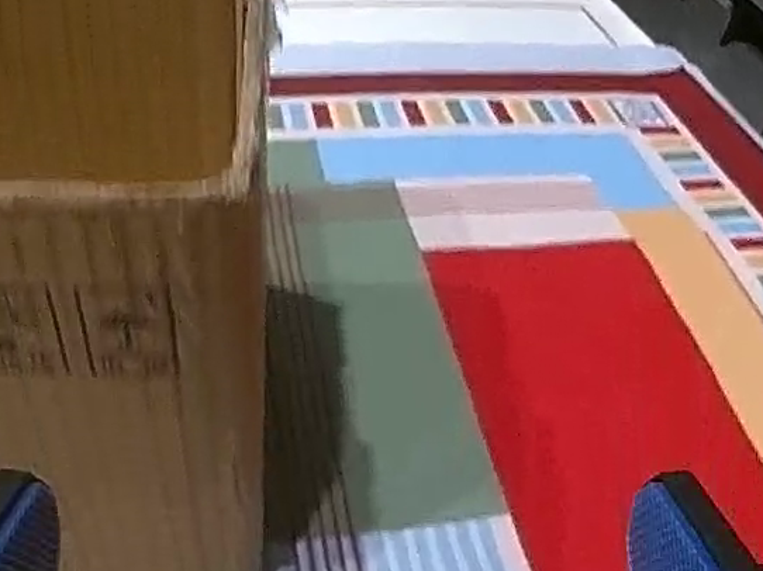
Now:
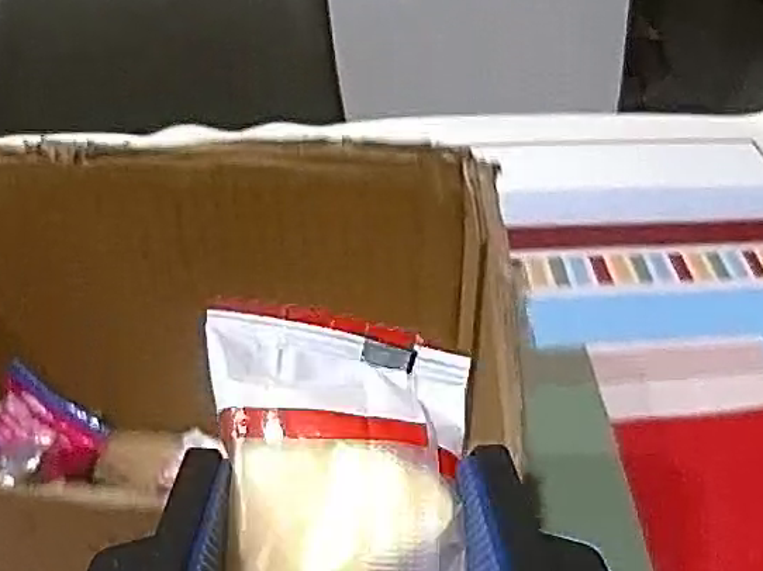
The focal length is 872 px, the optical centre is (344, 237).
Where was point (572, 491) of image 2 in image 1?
[378, 318]
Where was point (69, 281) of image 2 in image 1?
out of view
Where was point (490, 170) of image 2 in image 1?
out of view
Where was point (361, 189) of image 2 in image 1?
out of view
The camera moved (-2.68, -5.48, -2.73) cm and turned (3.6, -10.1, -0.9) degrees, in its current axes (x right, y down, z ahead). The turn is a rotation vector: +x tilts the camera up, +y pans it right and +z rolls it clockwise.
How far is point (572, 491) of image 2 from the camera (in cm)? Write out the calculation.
Same point in image 1: (378, 318)
Lens distortion: too large to triangulate
Depth ≈ 35.1 cm
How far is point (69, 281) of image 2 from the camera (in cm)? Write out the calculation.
Same point in image 1: out of view, so can't triangulate
Depth ≈ 32.9 cm
